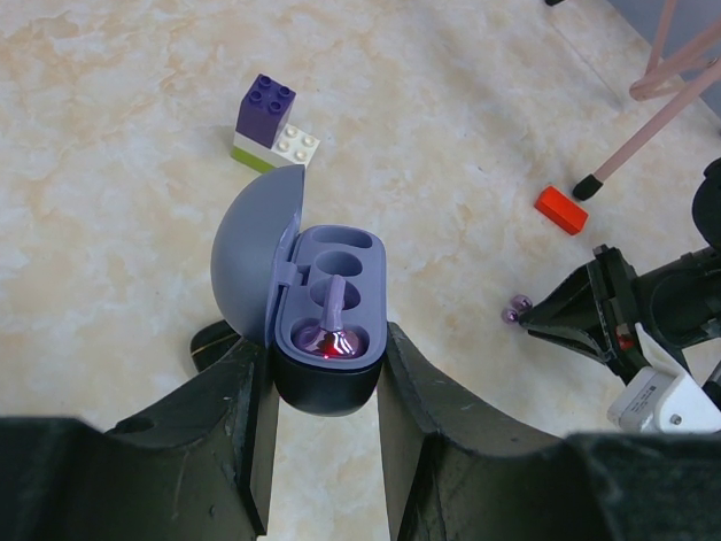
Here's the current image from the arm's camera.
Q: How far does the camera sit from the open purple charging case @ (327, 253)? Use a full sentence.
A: From the viewpoint of this photo, the open purple charging case @ (327, 253) is 13.8 cm away.
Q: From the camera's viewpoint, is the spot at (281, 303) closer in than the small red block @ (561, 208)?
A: yes
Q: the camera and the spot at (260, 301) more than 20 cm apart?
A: no
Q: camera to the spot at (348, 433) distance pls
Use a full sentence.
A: The spot at (348, 433) has a depth from the camera of 37.8 cm.
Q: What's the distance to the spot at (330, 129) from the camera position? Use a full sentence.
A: In camera coordinates, the spot at (330, 129) has a depth of 47.0 cm.
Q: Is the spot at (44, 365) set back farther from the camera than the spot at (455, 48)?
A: no
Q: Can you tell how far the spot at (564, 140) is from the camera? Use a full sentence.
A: Looking through the camera, the spot at (564, 140) is about 56.8 cm away.
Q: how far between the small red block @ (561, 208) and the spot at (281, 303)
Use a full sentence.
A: The real-world distance between the small red block @ (561, 208) and the spot at (281, 303) is approximately 45.6 cm.
